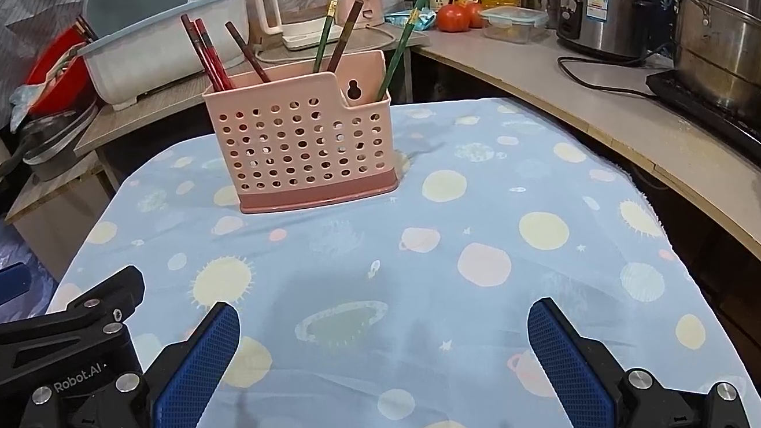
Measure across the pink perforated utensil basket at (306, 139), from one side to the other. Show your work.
True span ≈ 16.1 cm
Opposite edges: (291, 63), (315, 206)
Apparent span = √((315 - 291)² + (206 - 63)²) = 145 px
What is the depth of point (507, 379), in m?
0.219
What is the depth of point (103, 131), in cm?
55.3
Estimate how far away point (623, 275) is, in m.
0.273
